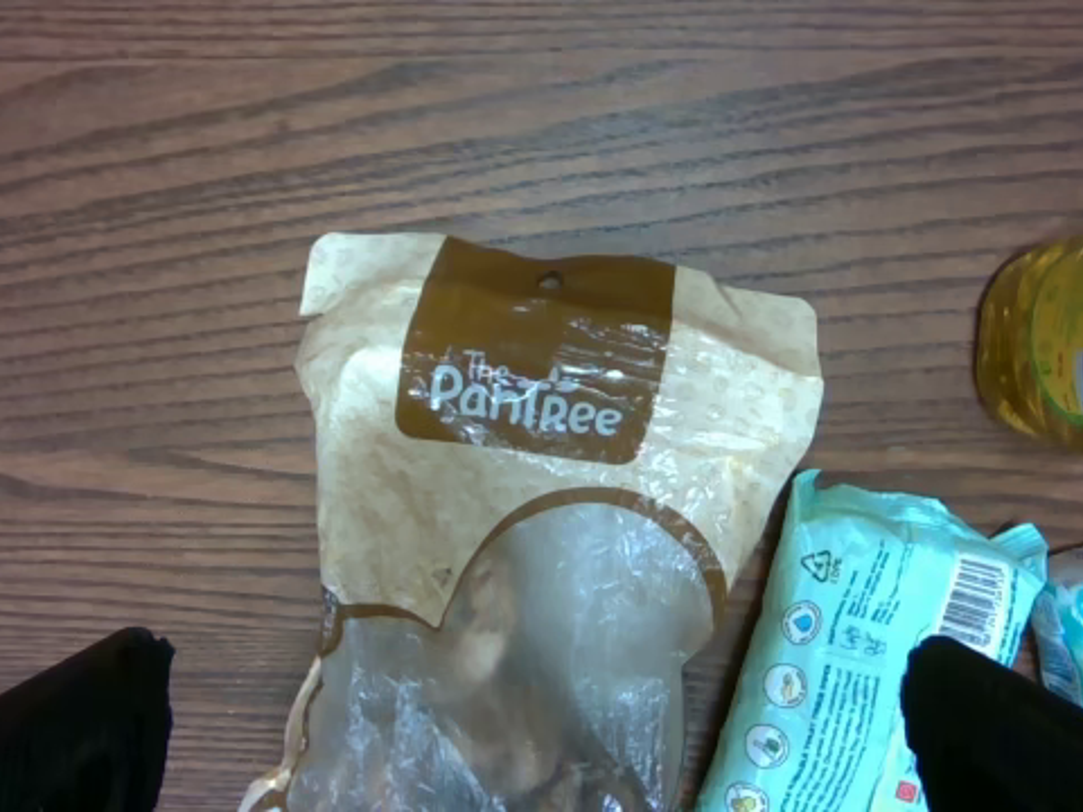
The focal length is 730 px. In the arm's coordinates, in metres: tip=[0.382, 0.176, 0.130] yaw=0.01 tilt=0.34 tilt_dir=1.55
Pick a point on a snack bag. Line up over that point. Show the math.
Snack bag: at (562, 449)
Going straight down, the gripper lands at: (552, 491)
Gap right in the picture ≈ 0.003 m
Gap up in the picture ≈ 0.012 m
Picture right, in the arm's axes = (cos(yaw), sin(yaw)) = (cos(0.01), sin(0.01)) = (1.000, 0.010)
Picture up, in the arm's axes = (-sin(yaw), cos(yaw)) = (-0.010, 1.000)
Move = gap right × picture right + gap up × picture up = 0.003 × (1.000, 0.010) + 0.012 × (-0.010, 1.000) = (0.003, 0.012) m
New position = tip + move = (0.382, 0.176) + (0.003, 0.012) = (0.385, 0.188) m
Distance to move = √(0.003² + 0.012²) = 0.012 m
Lined up before moving (within 0.02 m)? 0.012 < 0.02, so yes
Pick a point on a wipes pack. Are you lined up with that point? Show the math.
Wipes pack: at (867, 634)
Going straight down, the gripper lands at: (552, 491)
Gap right in the picture ≈ 0.093 m
Gap up in the picture ≈ -0.042 m
Picture right, in the arm's axes = (cos(yaw), sin(yaw)) = (cos(0.01), sin(0.01)) = (1.000, 0.010)
Picture up, in the arm's axes = (-sin(yaw), cos(yaw)) = (-0.010, 1.000)
Move = gap right × picture right + gap up × picture up = 0.093 × (1.000, 0.010) + (-0.042) × (-0.010, 1.000) = (0.093, -0.041) m
New position = tip + move = (0.382, 0.176) + (0.093, -0.041) = (0.475, 0.135) m
Distance to move = √(0.093² + (-0.041)²) = 0.102 m
Lined up (within 0.02 m)? 0.102 ≥ 0.02, so no
